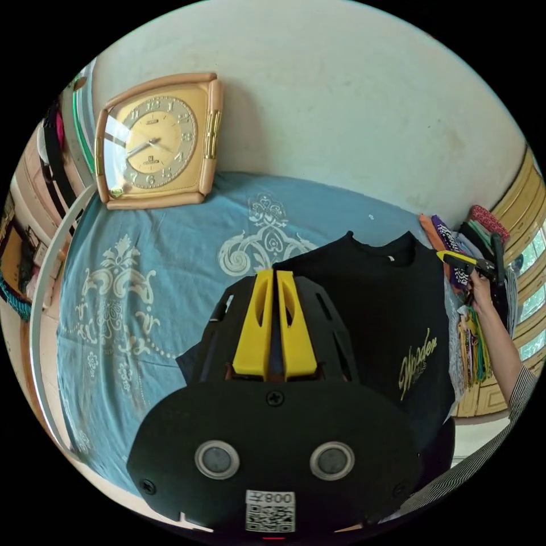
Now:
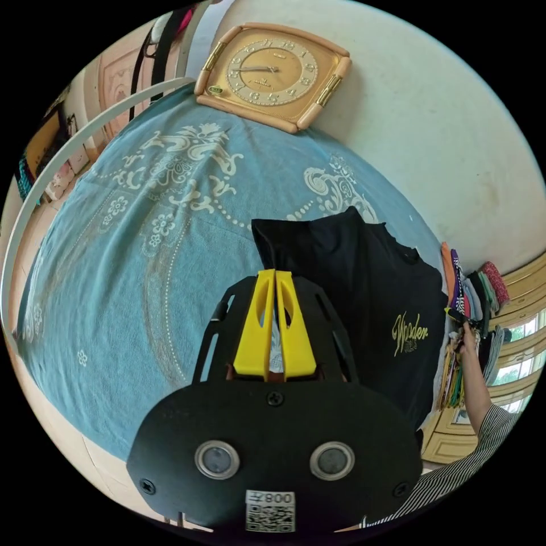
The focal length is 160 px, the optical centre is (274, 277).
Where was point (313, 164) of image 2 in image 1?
[229, 234]
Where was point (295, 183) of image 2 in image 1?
[210, 279]
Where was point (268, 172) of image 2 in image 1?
[180, 280]
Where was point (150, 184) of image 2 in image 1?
[101, 341]
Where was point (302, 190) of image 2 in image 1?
[220, 281]
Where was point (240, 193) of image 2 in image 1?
[163, 321]
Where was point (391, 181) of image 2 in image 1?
[336, 184]
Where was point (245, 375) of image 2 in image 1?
on the gripper
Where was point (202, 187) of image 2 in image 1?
[134, 330]
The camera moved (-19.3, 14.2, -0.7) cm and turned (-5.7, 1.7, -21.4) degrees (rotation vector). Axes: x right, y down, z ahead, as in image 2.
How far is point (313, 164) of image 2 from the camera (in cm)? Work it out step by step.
Same point in image 1: (229, 234)
Lens distortion: too large to triangulate
Estimated depth ~ 39.9 cm
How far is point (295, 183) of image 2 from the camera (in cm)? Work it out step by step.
Same point in image 1: (210, 279)
Lens distortion: too large to triangulate
Estimated depth ~ 35.0 cm
